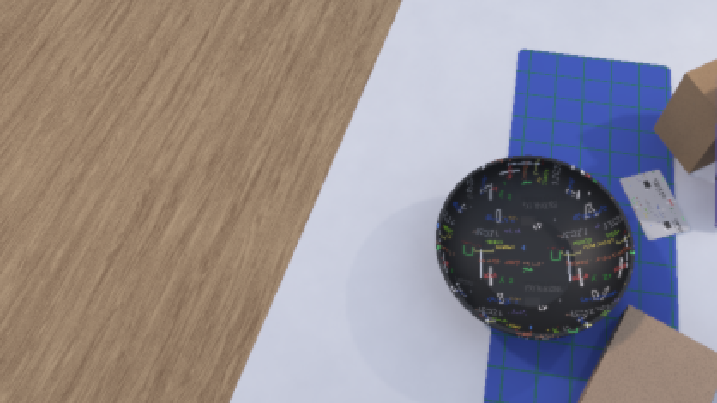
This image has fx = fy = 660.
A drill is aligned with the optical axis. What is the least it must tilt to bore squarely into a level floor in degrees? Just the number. 28
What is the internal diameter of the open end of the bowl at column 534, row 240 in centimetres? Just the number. 20.5
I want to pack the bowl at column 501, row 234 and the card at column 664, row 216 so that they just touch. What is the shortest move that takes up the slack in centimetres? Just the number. 6.0
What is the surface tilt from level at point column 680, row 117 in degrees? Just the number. 90
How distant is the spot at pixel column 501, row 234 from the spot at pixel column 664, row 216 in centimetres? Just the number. 19.9
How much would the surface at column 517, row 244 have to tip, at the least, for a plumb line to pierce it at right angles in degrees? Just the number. 0
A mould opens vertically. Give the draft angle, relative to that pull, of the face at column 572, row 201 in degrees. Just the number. 46
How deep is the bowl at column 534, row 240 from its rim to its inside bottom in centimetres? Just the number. 5.6
